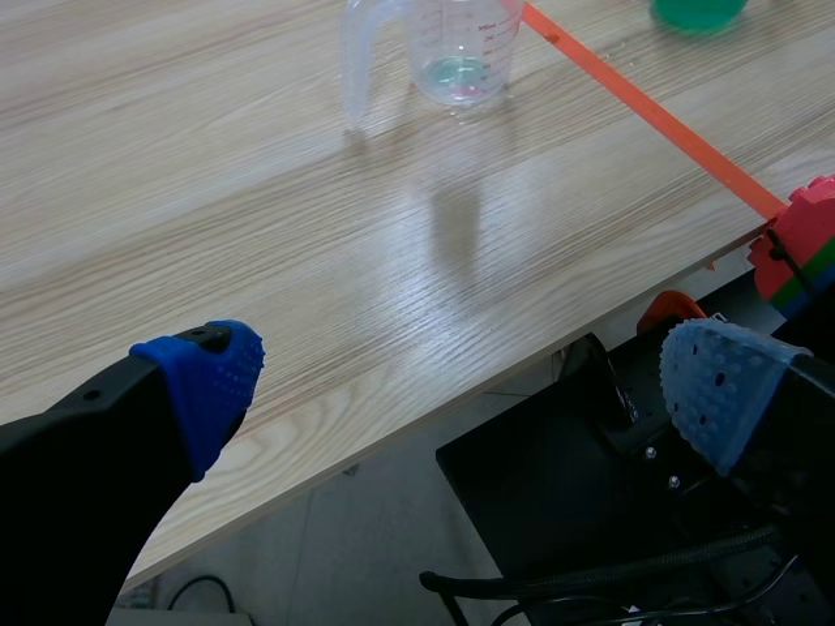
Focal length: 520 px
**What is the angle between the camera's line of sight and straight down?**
Around 31 degrees.

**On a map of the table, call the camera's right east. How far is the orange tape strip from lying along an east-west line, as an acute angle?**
Around 60 degrees.

